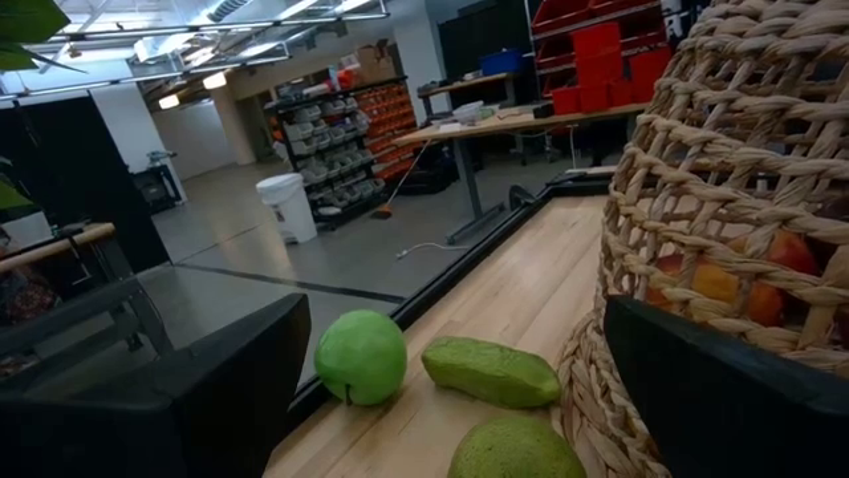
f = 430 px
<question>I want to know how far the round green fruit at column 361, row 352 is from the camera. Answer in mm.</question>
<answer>357 millimeters.</answer>
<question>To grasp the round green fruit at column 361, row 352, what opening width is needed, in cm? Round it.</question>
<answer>8 centimeters.</answer>
